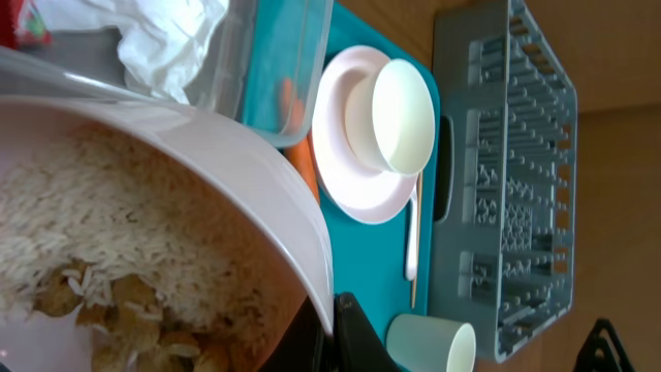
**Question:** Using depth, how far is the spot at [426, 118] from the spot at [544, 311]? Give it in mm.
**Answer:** 533mm

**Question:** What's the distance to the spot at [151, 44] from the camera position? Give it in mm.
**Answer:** 199mm

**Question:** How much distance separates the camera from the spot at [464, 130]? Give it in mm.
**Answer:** 454mm

